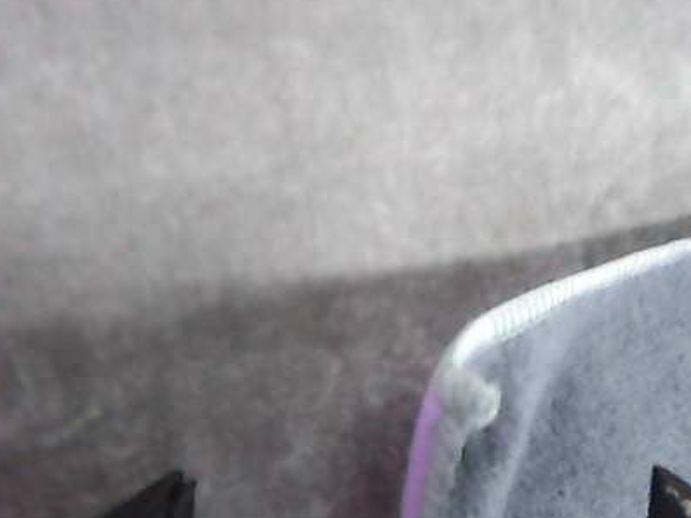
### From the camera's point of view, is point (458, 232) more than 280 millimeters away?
no

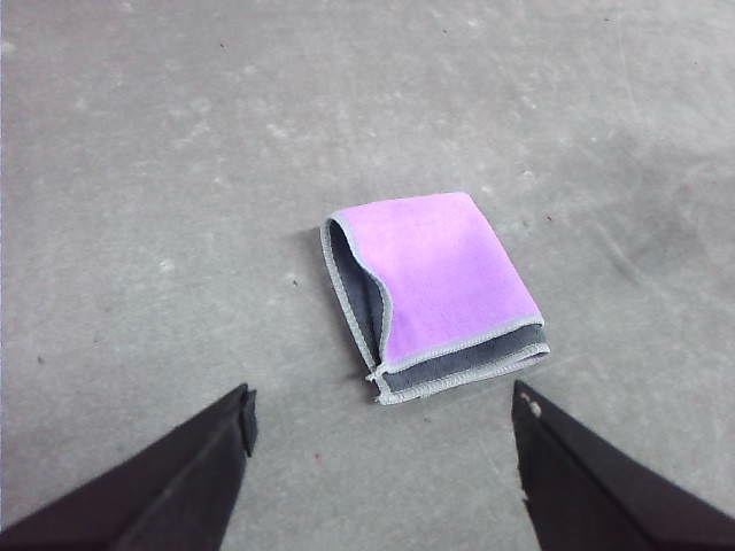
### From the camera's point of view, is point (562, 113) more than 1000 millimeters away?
no

